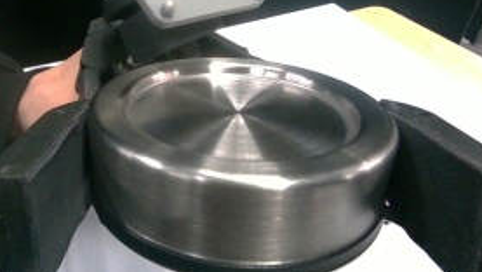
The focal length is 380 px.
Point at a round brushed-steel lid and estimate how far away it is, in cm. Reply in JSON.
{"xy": [242, 145], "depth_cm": 8.3}
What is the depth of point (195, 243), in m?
0.069
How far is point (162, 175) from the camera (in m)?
0.068
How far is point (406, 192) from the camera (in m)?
0.083
